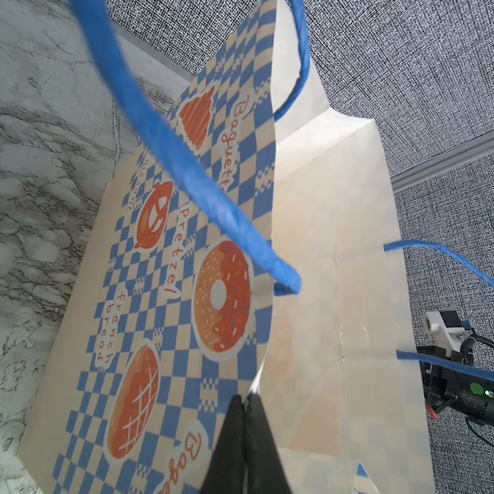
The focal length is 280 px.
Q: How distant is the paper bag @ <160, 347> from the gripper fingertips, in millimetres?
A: 47
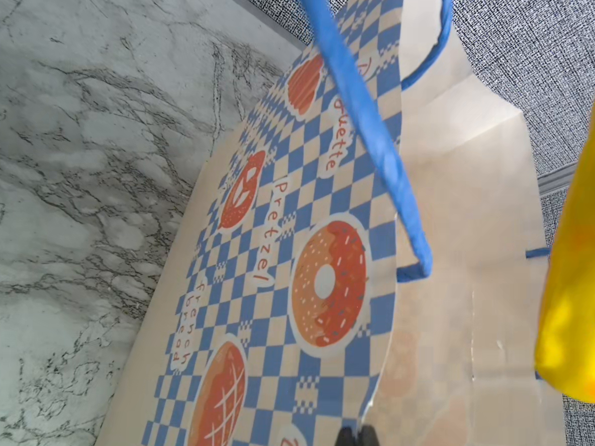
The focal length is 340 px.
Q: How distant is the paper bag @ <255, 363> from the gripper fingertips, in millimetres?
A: 51
